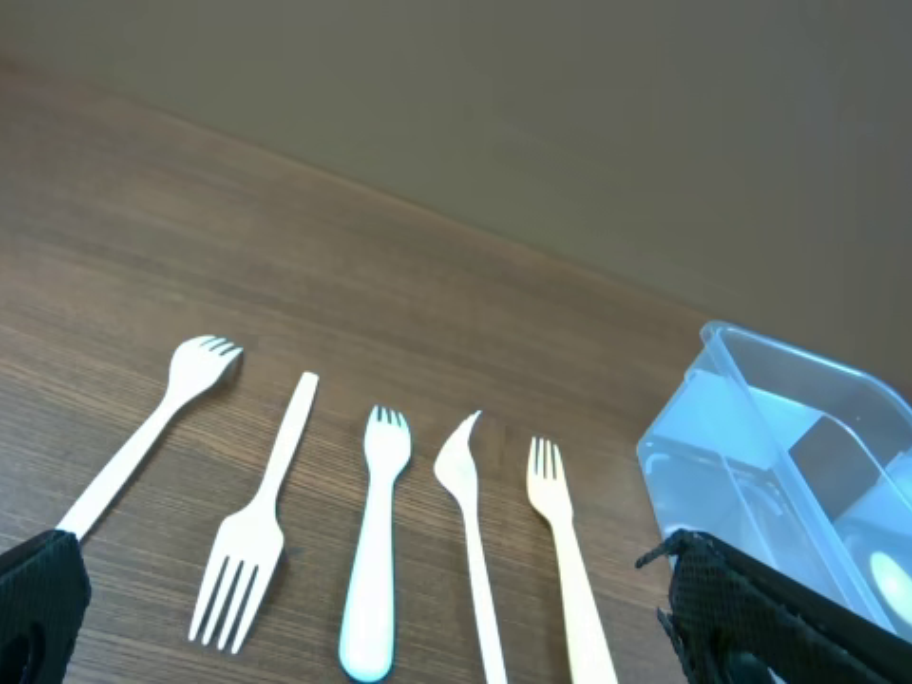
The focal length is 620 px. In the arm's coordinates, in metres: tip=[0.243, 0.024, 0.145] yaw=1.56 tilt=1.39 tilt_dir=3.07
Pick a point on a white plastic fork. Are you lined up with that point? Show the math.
White plastic fork: pixel (209, 352)
Spot straight below the gripper: below the picture
Error right in the picture ≈ -0.050 m
Error up in the picture ≈ 0.210 m
Picture right, in the arm's axes = (cos(yaw), sin(yaw)) = (cos(1.56), sin(1.56)) = (0.011, 1.000)
Picture up, in the arm's axes = (-sin(yaw), cos(yaw)) = (-1.000, 0.011)
Move = error right × picture right + error up × picture up = -0.050 × (0.011, 1.000) + 0.210 × (-1.000, 0.011) = (-0.211, -0.048) m
Goal = tip + move = (0.243, 0.024) + (-0.211, -0.048) = (0.032, -0.024) m
Distance to move = √((-0.211)² + (-0.048)²) = 0.216 m
Lined up (within 0.02 m)? 0.216 ≥ 0.02, so no
